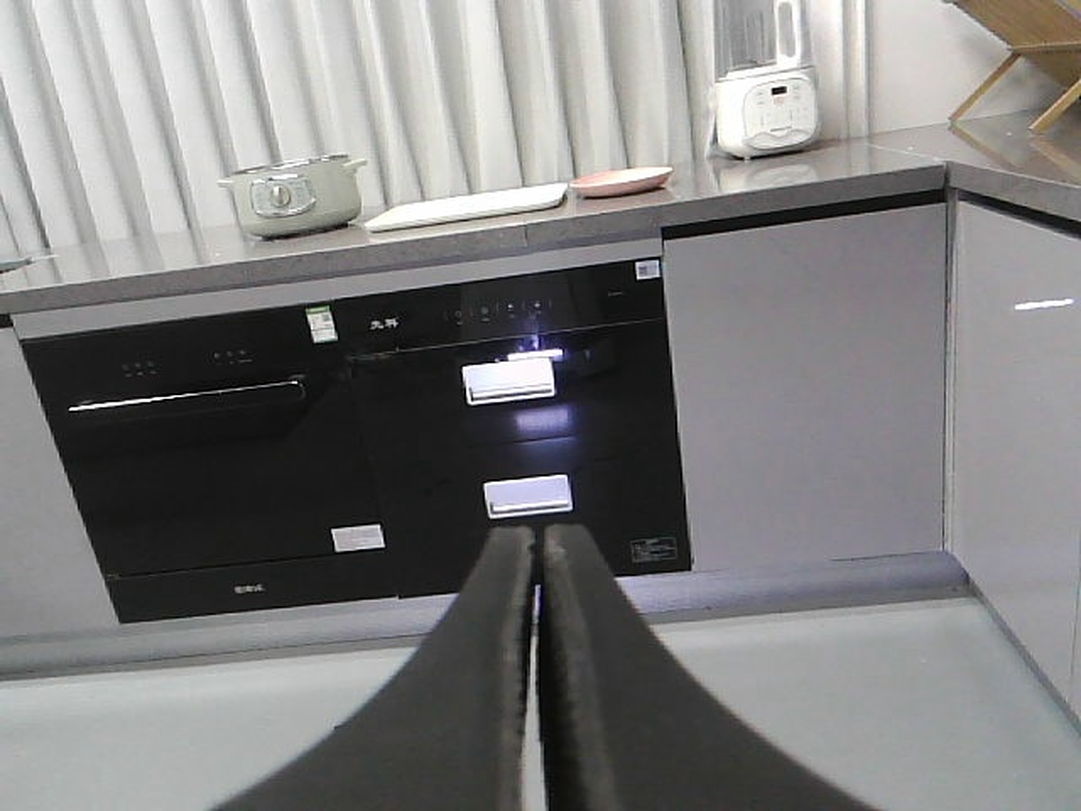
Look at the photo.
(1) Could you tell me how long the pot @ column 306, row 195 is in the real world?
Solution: I'd say 23.9 cm.
